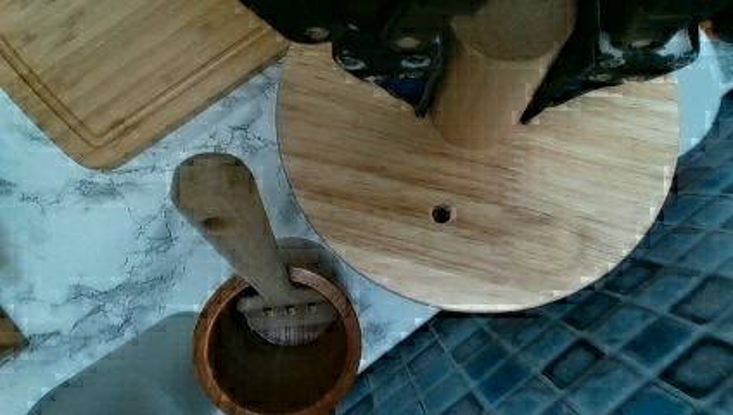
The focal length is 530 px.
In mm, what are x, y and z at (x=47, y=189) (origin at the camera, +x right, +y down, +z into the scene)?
(-254, -10, 415)

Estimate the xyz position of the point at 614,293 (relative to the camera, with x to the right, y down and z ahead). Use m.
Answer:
(0.147, 0.056, 0.328)

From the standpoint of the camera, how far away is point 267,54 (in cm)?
41.3

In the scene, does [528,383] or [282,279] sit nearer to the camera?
[282,279]

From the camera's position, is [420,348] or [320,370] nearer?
[320,370]

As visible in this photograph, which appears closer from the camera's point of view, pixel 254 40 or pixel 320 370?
pixel 320 370

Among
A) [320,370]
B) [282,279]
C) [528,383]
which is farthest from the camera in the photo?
[320,370]

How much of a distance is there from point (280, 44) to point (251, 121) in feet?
0.21

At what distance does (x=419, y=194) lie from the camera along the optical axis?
0.17 meters

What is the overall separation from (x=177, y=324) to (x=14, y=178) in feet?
0.57

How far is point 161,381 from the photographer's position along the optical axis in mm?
284

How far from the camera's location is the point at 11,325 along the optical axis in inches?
16.01

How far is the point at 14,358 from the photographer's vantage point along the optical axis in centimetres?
41.4

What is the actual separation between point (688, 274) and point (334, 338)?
0.742 feet

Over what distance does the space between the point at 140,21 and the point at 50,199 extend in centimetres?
15.4

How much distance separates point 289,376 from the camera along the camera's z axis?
350mm

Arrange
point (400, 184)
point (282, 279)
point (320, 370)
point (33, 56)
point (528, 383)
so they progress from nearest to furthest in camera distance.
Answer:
point (400, 184) < point (282, 279) < point (528, 383) < point (320, 370) < point (33, 56)

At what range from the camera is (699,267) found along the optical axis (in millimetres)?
294

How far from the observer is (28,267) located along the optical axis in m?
0.41

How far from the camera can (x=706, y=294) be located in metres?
0.27

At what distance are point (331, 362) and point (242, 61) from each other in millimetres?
234

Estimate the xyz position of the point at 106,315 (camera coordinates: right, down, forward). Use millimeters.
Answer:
(-212, 90, 423)

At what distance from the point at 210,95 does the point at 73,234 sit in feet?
0.50
